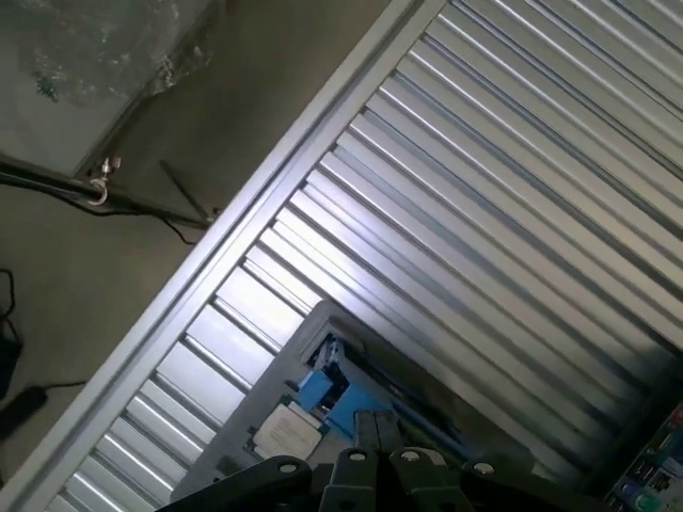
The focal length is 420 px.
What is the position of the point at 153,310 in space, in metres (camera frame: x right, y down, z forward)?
(-0.154, 0.041, 0.343)

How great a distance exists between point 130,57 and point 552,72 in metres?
1.056

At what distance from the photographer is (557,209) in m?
0.341

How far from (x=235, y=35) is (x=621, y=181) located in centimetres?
120.0

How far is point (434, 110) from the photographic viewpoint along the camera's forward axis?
1.146 feet

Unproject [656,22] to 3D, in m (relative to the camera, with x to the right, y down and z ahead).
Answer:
(0.265, -0.200, 0.349)

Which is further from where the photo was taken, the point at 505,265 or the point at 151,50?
the point at 151,50

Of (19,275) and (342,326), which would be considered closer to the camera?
(342,326)

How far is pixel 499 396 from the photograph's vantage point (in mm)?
336

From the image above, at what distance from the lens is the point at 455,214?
34.3 centimetres

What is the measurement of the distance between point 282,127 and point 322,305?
0.977m

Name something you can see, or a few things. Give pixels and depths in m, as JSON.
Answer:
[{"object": "disk", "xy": [313, 397], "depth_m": 0.177}]

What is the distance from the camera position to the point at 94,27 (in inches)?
39.95

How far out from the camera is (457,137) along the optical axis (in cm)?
34.6

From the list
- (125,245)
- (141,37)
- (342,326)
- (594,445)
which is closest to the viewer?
(342,326)

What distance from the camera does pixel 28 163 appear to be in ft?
1.096

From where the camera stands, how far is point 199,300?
1.127ft

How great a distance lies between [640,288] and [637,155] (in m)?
0.110
